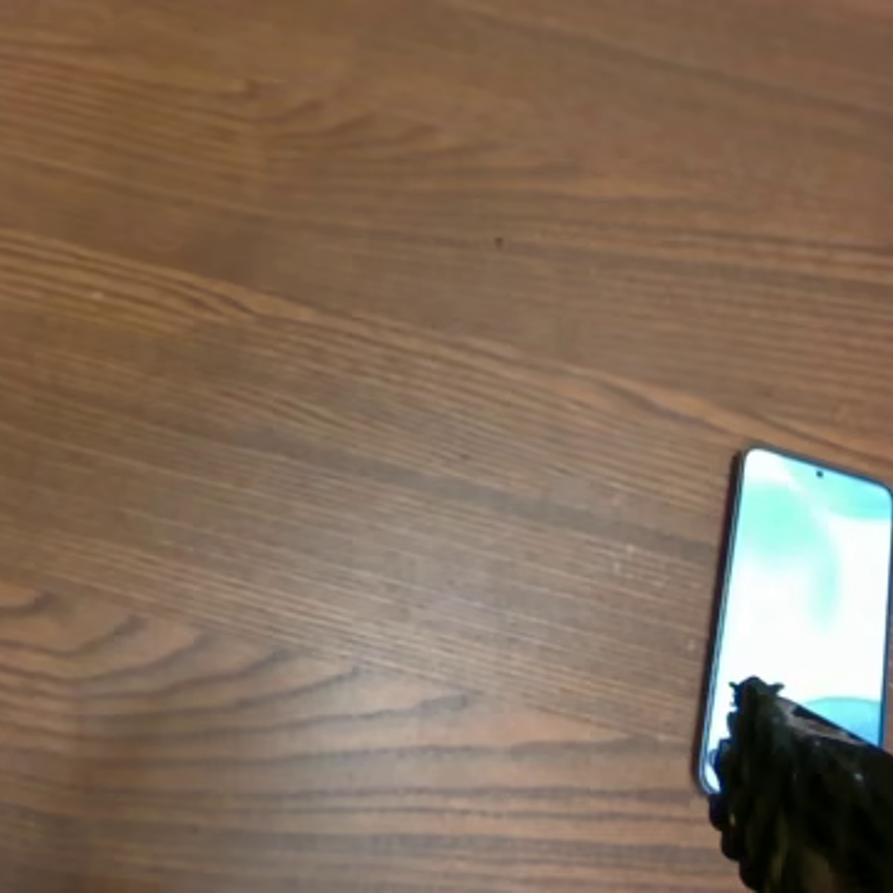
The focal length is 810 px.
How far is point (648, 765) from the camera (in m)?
0.333
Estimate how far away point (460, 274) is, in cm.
40.4
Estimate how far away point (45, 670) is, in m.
0.325
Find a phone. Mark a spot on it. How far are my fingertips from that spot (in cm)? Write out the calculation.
Where the fingertips would meet: pixel (346, 733), depth ~ 9.5 cm
Phone: pixel (812, 529), depth ~ 36.7 cm
Forward = object depth - fingertip depth = 36.7 - 9.5 = 27.2 cm
Right of the fingertips ~ 21.1 cm
Down from the fingertips ~ 0.4 cm
Total distance = sqrt(forward**2 + right**2 + down**2) = sqrt(27.2**2 + 21.1**2 + 0.4**2) = 34.4 cm
